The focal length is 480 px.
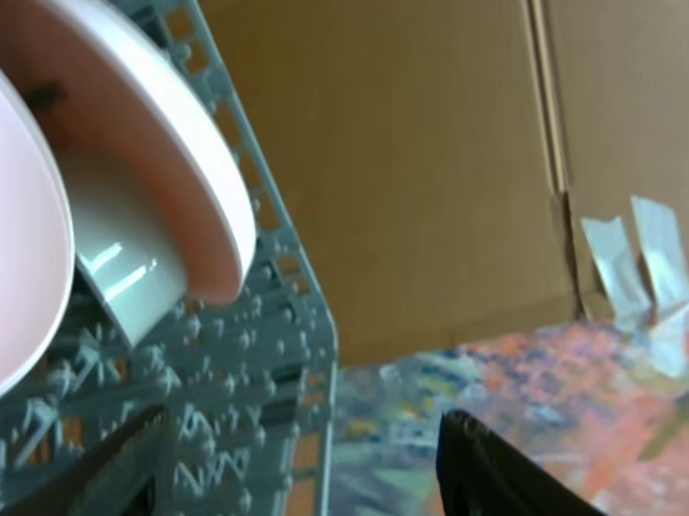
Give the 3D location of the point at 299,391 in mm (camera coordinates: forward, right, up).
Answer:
(532, -51, -150)

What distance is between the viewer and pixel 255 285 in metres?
0.580

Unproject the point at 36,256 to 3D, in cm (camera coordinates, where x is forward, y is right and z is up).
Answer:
(14.4, -9.8, 0.0)

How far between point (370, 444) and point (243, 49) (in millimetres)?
731

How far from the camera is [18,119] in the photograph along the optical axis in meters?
0.139

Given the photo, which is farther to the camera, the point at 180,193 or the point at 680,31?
the point at 680,31

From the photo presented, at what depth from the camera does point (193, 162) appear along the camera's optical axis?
0.176m

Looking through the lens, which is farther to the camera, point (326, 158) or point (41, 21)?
point (326, 158)

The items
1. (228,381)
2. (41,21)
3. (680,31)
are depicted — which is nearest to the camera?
(41,21)

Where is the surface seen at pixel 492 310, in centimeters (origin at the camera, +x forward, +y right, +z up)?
(78.2, 23.5, -8.5)

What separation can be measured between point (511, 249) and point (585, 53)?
0.274m

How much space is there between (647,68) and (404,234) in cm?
36.7

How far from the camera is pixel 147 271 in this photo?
22.7 centimetres

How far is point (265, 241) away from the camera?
0.557m

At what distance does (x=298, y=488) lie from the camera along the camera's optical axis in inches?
16.67

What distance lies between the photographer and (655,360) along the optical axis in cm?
82.3

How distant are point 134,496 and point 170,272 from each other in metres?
0.175

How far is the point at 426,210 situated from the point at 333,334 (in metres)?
0.238

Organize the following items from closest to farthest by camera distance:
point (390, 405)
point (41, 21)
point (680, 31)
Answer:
point (41, 21)
point (680, 31)
point (390, 405)

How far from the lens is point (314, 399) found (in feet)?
1.697

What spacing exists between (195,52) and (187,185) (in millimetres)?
340

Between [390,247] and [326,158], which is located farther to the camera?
[390,247]

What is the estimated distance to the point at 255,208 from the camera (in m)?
0.492
